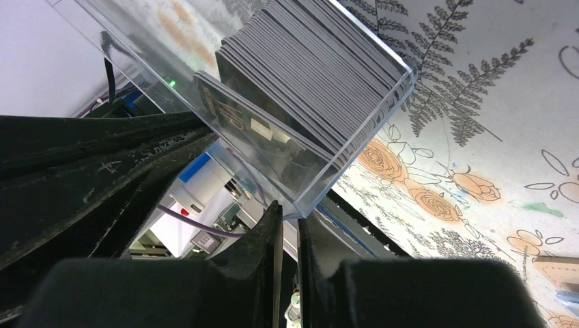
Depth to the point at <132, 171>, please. 3.8 inches
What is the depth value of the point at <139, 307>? 1.2 inches
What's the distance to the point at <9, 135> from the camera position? 3.1 inches
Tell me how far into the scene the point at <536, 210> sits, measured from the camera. 4.3 inches
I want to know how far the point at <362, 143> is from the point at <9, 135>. 3.9 inches
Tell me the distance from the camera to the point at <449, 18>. 3.1 inches
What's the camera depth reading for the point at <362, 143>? 3.7 inches
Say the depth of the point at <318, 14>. 3.8 inches
